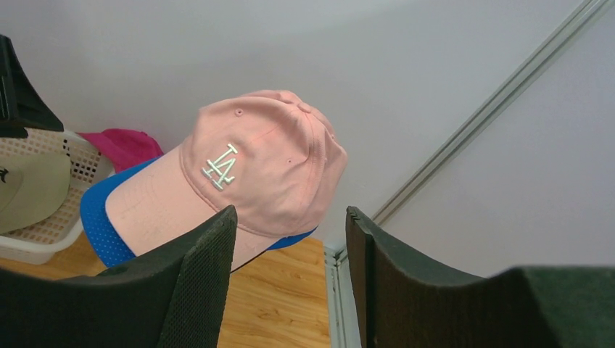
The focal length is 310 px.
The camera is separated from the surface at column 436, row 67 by 64.0 cm.
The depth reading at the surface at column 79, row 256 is 56.5 cm.
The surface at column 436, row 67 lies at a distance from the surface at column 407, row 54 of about 6.9 cm.
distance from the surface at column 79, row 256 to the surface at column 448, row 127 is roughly 80.5 cm
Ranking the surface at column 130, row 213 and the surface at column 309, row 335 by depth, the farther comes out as the surface at column 309, row 335.
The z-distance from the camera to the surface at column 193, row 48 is 61.1 cm.
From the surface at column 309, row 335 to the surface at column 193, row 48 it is 65.6 cm.
